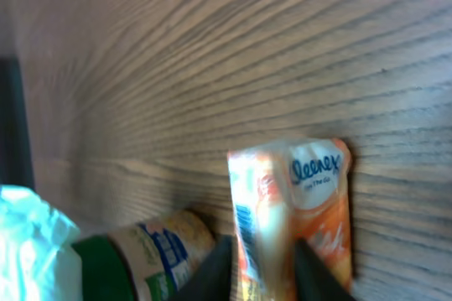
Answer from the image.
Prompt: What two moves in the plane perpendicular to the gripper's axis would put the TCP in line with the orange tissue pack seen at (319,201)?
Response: Right by 2.0 centimetres; up by 1.1 centimetres

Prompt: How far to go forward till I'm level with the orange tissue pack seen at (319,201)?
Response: Around 1.4 centimetres

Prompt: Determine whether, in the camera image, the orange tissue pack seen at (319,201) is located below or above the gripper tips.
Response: Above

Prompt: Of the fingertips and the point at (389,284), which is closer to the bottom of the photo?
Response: The point at (389,284)

